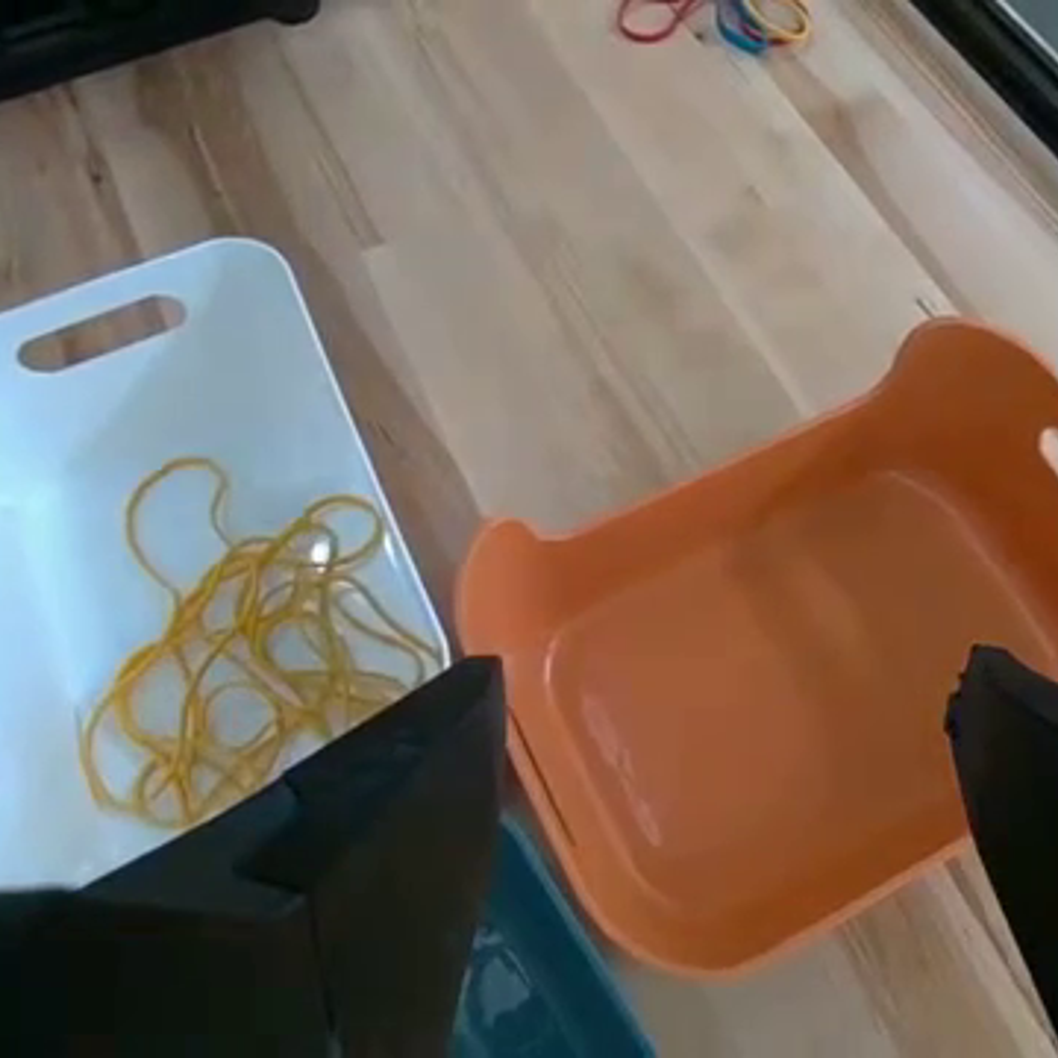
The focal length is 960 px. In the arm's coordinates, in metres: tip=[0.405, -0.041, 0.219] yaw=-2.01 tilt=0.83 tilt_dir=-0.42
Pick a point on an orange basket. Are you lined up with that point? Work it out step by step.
Orange basket: pixel (733, 636)
Going straight down, the gripper lands at: (702, 901)
Offset right in the image ~ 0.013 m
Offset up in the image ~ 0.091 m
Image right, in the arm's axes = (cos(yaw), sin(yaw)) = (cos(-2.01), sin(-2.01)) = (-0.425, -0.905)
Image up, in the arm's axes = (-sin(yaw), cos(yaw)) = (0.905, -0.425)
Move = offset right * image right + offset up * image up = 0.013 * (-0.425, -0.905) + 0.091 * (0.905, -0.425) = (0.077, -0.050) m
Target = tip + move = (0.405, -0.041) + (0.077, -0.050) = (0.482, -0.091) m
Distance to move = sqrt(0.077**2 + (-0.050)**2) = 0.092 m
Lined up (within 0.02 m)? 0.092 >= 0.02, so no
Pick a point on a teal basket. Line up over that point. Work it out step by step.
Teal basket: pixel (545, 1009)
Going straight down, the gripper lands at: (702, 901)
Offset right in the image ~ -0.050 m
Offset up in the image ~ -0.031 m
Image right, in the arm's axes = (cos(yaw), sin(yaw)) = (cos(-2.01), sin(-2.01)) = (-0.425, -0.905)
Image up, in the arm's axes = (-sin(yaw), cos(yaw)) = (0.905, -0.425)
Move = offset right * image right + offset up * image up = -0.050 * (-0.425, -0.905) + (-0.031) * (0.905, -0.425) = (-0.007, 0.058) m
Target = tip + move = (0.405, -0.041) + (-0.007, 0.058) = (0.398, 0.017) m
Distance to move = sqrt((-0.007)**2 + 0.058**2) = 0.058 m
Lined up before moving (within 0.02 m)? 0.058 >= 0.02, so no
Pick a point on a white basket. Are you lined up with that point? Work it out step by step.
White basket: pixel (27, 445)
Going straight down, the gripper lands at: (702, 901)
Offset right in the image ~ -0.249 m
Offset up in the image ~ 0.155 m
Image right, in the arm's axes = (cos(yaw), sin(yaw)) = (cos(-2.01), sin(-2.01)) = (-0.425, -0.905)
Image up, in the arm's axes = (-sin(yaw), cos(yaw)) = (0.905, -0.425)
Move = offset right * image right + offset up * image up = -0.249 * (-0.425, -0.905) + 0.155 * (0.905, -0.425) = (0.246, 0.159) m
Target = tip + move = (0.405, -0.041) + (0.246, 0.159) = (0.651, 0.118) m
Distance to move = sqrt(0.246**2 + 0.159**2) = 0.293 m
Lined up (within 0.02 m)? 0.293 >= 0.02, so no
